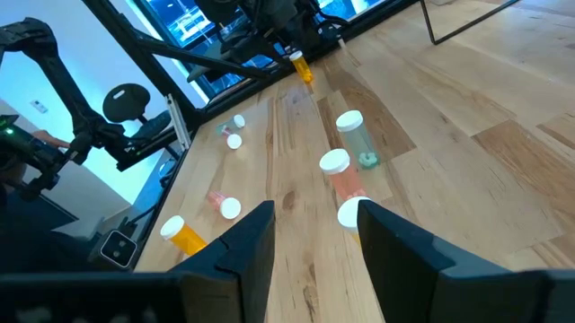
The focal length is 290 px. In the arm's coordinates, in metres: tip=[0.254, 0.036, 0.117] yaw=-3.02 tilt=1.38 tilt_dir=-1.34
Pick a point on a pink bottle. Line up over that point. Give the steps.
Pink bottle: pixel (336, 166)
Going straight down, the gripper lands: below the picture
Offset right in the picture ~ -0.008 m
Offset up in the picture ~ 0.118 m
Picture right, in the arm's axes = (cos(yaw), sin(yaw)) = (cos(-3.02), sin(-3.02)) = (-0.993, -0.121)
Picture up, in the arm's axes = (-sin(yaw), cos(yaw)) = (0.121, -0.993)
Move = offset right * picture right + offset up * picture up = -0.008 * (-0.993, -0.121) + 0.118 * (0.121, -0.993) = (0.022, -0.116) m
Target = tip + move = (0.254, 0.036) + (0.022, -0.116) = (0.276, -0.080) m
Length of the move = sqrt(0.022**2 + (-0.116)**2) = 0.118 m
Already lined up (within 0.02 m)? 0.118 >= 0.02, so no
